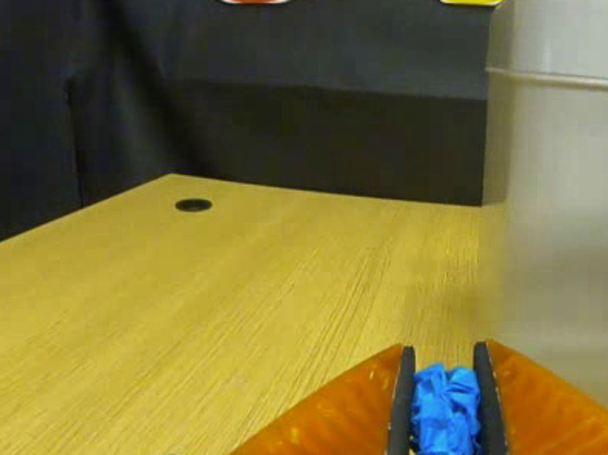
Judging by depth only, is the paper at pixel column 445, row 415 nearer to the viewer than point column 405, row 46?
Yes
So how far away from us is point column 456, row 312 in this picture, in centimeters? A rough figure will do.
39 centimeters
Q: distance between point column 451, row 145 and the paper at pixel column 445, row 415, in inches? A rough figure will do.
25 inches
